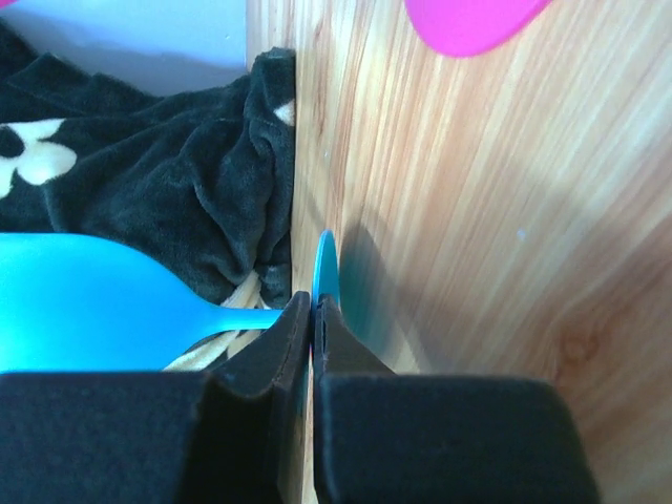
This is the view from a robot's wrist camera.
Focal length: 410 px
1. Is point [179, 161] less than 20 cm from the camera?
Nope.
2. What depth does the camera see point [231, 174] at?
About 26.9 cm.
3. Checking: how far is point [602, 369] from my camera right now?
About 6.9 cm.
